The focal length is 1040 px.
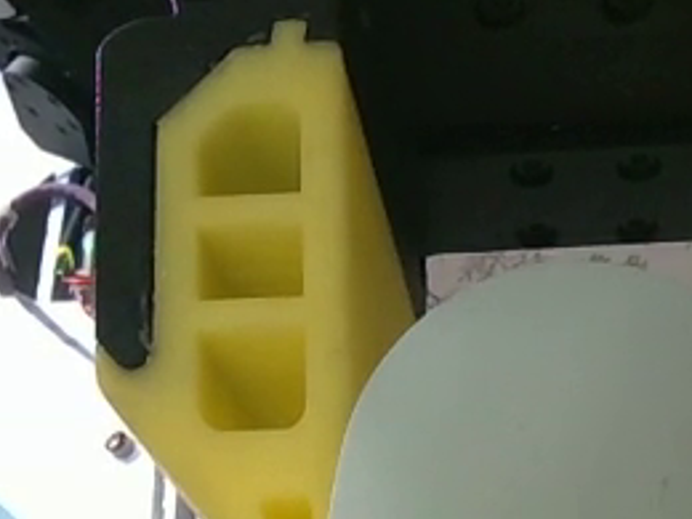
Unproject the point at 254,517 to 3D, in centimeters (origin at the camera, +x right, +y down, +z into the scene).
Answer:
(-0.8, 2.5, 10.1)

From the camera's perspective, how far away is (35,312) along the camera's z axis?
1.714 ft

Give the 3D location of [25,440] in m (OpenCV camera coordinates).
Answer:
(-0.136, 0.079, 0.480)

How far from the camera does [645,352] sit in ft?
0.27

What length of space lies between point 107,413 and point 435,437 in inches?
15.97

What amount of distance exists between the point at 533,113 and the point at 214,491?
0.227 ft

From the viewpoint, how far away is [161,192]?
0.364 feet

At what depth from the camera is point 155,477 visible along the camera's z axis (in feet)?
1.45

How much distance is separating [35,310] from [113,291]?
1.412ft

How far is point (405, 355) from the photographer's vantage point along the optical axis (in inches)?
3.48

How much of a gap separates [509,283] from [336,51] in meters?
0.04

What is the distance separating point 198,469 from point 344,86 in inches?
1.64

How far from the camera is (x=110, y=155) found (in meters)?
0.11

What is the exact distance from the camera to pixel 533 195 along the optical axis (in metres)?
0.15

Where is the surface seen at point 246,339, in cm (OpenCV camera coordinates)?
(-0.9, 0.8, 10.6)

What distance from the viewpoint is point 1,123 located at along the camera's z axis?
0.62m

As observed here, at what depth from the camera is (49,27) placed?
395mm
